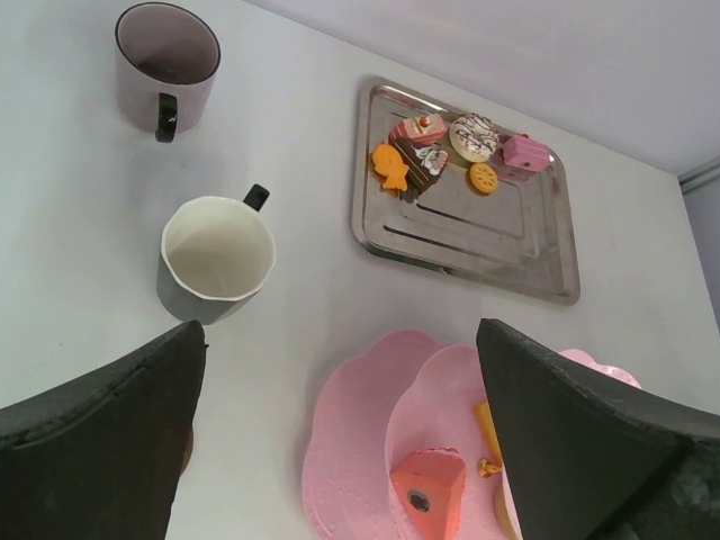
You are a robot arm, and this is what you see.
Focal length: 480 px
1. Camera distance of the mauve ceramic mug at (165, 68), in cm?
49 cm, roughly.
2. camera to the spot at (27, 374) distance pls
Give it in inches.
It's roughly 14 in from the lens.
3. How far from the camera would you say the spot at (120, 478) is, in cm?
I'd say 9 cm.
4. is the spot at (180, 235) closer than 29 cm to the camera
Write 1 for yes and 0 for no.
0
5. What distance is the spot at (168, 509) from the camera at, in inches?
5 in from the camera.
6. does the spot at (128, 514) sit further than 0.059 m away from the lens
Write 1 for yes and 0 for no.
1
